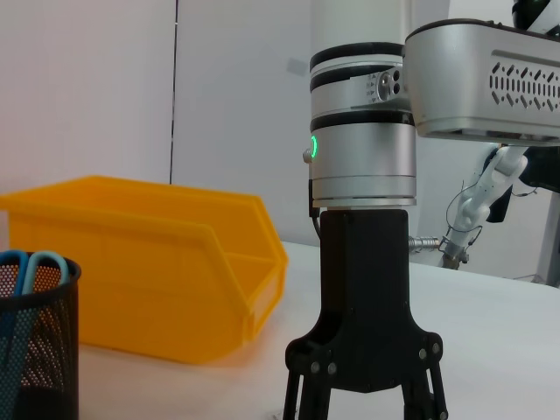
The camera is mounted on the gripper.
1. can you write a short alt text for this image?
a silver and white robot arm with a black gripper at a white work table.
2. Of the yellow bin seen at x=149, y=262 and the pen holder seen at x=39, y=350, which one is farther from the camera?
The yellow bin
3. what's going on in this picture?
a robot arm with a black gripper is over a white table, with a yellow-orange plastic bin and a black mesh cup holding blue-handled items to its left.
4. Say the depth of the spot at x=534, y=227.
227.2cm
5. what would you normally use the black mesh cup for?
it's normally used to keep pens, scissors and other desk supplies upright.
